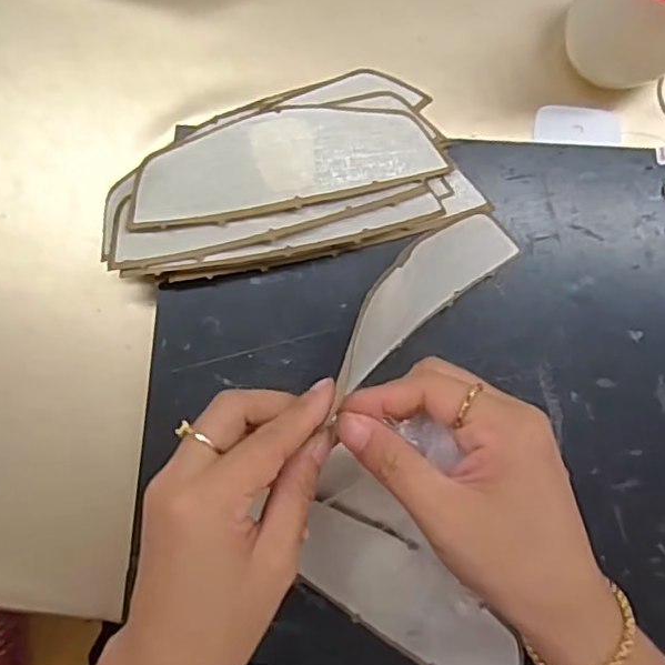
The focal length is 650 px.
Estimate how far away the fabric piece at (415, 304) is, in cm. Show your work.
Edges: (333, 403), (516, 248)
True size ≈ 12.4 cm
Size in pixels = √((516 - 333)² + (403 - 248)²) = 240 px
Depth = focal length · true size / size in pixels = 650 · 12.4 / 240 = 33.6 cm
